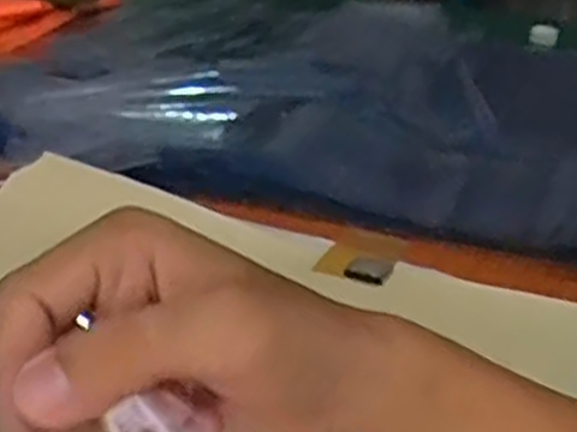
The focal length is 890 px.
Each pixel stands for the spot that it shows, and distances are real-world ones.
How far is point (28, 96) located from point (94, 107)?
0.194 feet

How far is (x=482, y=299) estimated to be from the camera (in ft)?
1.775

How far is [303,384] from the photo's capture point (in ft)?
0.806

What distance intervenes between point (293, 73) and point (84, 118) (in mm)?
210

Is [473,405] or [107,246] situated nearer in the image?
[107,246]

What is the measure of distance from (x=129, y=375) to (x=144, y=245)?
0.158 feet

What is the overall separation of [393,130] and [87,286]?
0.538 metres

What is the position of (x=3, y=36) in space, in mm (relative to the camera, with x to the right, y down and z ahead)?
(-315, -198, 1038)

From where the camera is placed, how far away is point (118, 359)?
0.222 m

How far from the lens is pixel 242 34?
3.621ft

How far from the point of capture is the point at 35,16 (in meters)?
1.041

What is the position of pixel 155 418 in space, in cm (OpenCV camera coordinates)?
(-3.6, 5.6, 24.5)

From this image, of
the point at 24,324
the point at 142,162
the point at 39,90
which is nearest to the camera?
the point at 24,324

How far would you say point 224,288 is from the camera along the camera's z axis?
0.241 m

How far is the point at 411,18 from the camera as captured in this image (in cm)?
99.7

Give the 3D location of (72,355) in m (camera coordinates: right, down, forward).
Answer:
(-0.053, 0.035, 0.223)

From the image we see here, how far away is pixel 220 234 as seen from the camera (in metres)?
0.604

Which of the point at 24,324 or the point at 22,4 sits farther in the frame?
the point at 22,4

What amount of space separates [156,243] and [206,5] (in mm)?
989

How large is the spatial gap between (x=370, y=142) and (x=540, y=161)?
0.152 metres

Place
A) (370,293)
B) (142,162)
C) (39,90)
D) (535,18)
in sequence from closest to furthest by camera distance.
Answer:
(370,293) < (142,162) < (39,90) < (535,18)

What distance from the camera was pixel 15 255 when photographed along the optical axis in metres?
0.582

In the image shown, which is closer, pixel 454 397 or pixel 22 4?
pixel 454 397
